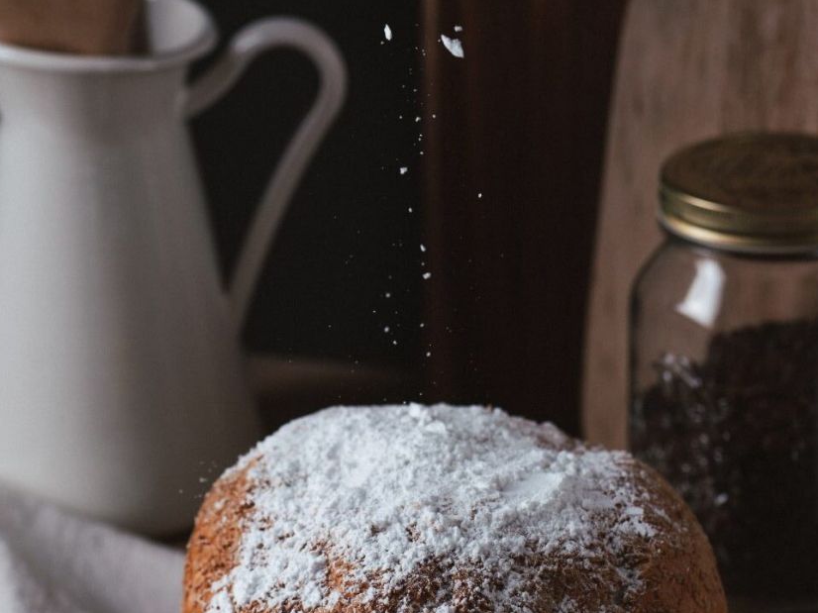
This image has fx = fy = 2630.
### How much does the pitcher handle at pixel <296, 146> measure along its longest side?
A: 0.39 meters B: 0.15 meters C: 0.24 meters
B

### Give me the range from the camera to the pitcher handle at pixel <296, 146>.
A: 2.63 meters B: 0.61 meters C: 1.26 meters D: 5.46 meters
C

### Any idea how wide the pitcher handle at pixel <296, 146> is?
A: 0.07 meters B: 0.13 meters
A

